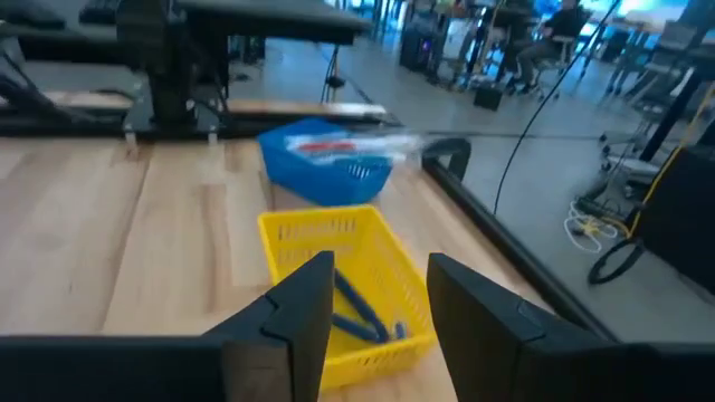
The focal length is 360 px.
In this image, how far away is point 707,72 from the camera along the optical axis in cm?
219.5

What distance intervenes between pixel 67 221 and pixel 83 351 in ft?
1.340

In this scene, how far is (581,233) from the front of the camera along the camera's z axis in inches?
80.81

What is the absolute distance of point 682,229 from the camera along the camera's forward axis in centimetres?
174.5

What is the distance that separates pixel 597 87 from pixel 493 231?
15.465 ft

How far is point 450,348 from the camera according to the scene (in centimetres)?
8.7

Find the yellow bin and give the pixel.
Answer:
[341,293]

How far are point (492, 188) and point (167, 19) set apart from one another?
2.229 metres

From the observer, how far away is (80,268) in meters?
0.308

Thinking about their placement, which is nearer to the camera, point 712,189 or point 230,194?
point 230,194

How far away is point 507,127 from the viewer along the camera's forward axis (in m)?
3.481

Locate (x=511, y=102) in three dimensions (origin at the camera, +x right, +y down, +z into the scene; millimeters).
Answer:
(1830, -1185, 4223)

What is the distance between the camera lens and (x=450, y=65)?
14.724ft

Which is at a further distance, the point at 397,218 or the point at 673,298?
the point at 673,298

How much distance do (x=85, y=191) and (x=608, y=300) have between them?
192.3 centimetres

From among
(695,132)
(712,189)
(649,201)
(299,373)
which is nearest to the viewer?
(299,373)

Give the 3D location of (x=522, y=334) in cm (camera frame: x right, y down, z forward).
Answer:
(2.8, 2.2, 6.0)

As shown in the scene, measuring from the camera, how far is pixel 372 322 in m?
0.286
